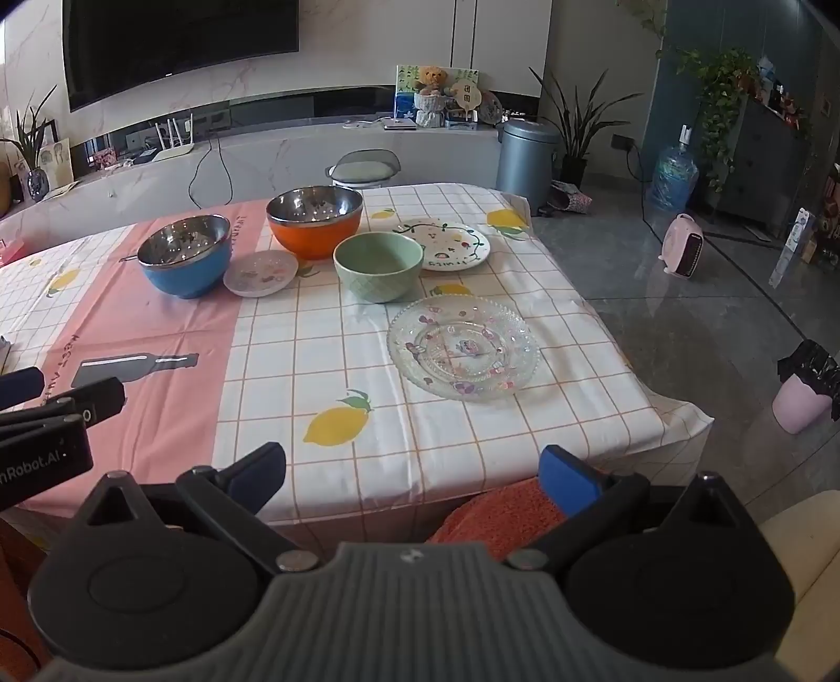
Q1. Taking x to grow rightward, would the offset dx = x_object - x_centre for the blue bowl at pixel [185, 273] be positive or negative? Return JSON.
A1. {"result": "negative"}

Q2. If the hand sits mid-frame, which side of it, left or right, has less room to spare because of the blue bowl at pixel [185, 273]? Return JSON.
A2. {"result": "left"}

